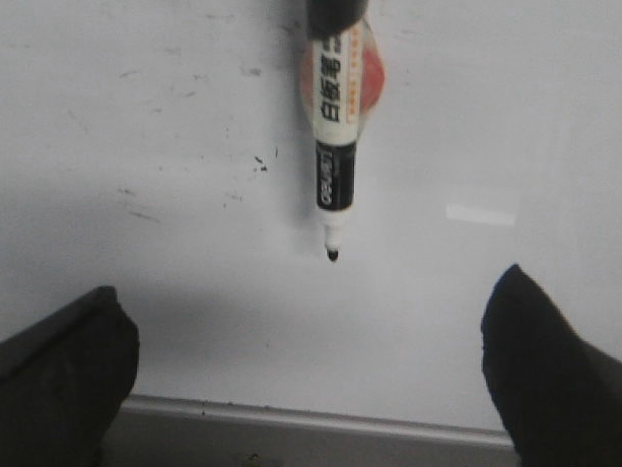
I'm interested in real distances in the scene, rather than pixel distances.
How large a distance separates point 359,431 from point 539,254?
17.0 centimetres

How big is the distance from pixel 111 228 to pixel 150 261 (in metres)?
0.025

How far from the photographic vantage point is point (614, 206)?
0.681 ft

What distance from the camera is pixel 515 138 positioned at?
0.635 ft

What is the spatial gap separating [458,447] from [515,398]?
26.1 cm

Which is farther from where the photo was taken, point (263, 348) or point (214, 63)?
point (263, 348)

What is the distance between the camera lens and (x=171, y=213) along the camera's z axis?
8.95 inches

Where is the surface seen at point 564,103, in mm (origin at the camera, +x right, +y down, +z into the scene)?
(94, -48, 184)

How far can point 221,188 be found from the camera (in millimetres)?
216

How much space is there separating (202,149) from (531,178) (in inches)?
5.31

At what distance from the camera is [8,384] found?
0.220ft

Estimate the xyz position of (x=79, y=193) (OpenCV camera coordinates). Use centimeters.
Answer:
(-10.3, -1.8, 22.3)

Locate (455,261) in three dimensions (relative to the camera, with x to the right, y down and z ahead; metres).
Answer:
(0.066, 0.013, 0.230)

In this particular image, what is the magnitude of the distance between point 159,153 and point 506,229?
0.499ft

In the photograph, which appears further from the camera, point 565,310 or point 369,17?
point 565,310

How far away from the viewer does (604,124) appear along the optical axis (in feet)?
0.616

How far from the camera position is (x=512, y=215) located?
21.3 centimetres

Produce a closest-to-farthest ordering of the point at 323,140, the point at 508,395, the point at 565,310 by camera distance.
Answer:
the point at 508,395, the point at 323,140, the point at 565,310

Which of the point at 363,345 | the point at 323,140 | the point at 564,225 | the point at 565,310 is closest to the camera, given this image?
the point at 323,140

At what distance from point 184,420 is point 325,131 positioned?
242 millimetres

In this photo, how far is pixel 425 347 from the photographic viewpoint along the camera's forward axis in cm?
26.9

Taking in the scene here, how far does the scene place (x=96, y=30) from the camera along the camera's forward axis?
179 millimetres

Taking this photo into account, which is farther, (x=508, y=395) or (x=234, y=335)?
(x=234, y=335)
